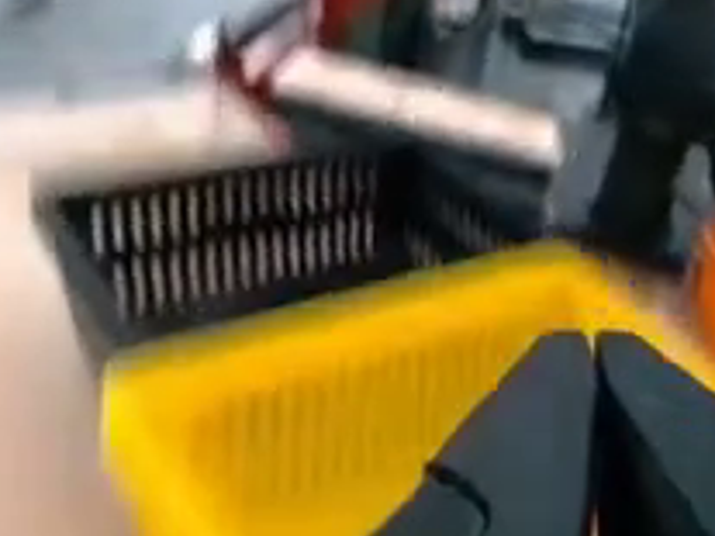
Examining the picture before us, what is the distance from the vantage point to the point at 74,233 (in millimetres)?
355

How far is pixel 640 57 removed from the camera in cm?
72.5

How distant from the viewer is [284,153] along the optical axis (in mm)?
424

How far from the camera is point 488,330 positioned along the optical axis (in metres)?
0.340

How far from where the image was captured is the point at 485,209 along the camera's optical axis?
418mm

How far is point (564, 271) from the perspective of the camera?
346 mm

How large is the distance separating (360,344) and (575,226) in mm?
491

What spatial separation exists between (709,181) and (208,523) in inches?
24.98

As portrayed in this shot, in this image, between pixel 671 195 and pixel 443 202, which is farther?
pixel 671 195

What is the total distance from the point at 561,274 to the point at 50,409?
0.558ft

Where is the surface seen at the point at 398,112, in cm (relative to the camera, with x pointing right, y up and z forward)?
(3.6, 12.7, 91.0)

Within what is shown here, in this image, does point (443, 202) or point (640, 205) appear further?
point (640, 205)

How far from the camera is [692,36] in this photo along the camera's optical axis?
70.3cm

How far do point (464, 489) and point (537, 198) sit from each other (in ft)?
2.514

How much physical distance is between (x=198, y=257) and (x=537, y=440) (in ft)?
1.136

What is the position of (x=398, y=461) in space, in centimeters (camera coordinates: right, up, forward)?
(1.4, -5.7, 33.9)

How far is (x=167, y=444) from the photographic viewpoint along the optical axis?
11.50 inches

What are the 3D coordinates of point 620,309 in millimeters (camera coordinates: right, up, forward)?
(81, -13, 339)

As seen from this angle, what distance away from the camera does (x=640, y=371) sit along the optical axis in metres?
0.090

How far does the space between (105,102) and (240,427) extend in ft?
0.996
